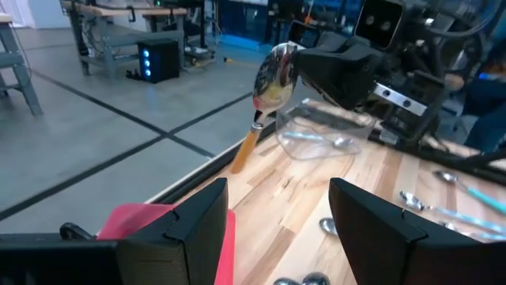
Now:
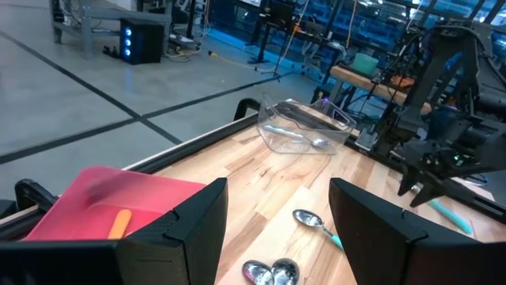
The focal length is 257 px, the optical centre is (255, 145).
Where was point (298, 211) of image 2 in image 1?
[325, 220]
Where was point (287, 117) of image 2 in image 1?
[304, 121]
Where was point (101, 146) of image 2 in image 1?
[135, 167]
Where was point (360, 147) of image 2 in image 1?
[386, 141]
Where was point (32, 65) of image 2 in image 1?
[67, 99]
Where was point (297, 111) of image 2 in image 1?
[315, 111]
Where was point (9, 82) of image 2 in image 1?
[51, 118]
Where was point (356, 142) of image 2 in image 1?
[380, 135]
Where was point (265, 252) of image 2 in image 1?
[294, 268]
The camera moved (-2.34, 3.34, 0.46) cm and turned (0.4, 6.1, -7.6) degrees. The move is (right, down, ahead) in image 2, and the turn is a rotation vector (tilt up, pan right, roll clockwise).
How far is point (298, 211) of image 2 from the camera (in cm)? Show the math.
Same point in image 1: (325, 220)
Lens distortion: small
Corrected for the turn = (325, 220) rotated by (-0.4, -6.1, 7.6) degrees = (286, 227)
Parallax in y = 227 - 211 = 16 px
Pixels from centre = 227 - 145 = 82 px
Depth = (focal length * move down - pixels from centre * move ahead) / parallax = (257 * 3.34 - 82 * 0.46) / 16 = (858.38 - 37.72) / 16 = 820.66 / 16 = 51.3 cm
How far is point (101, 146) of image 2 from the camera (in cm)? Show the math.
Same point in image 1: (135, 167)
Lens distortion: small
Corrected for the turn = (135, 167) rotated by (-0.4, -6.1, 7.6) degrees = (98, 151)
Parallax in y = 151 - 146 = 5 px, too small to triangulate
Depth by eye ≈ 175.3 cm
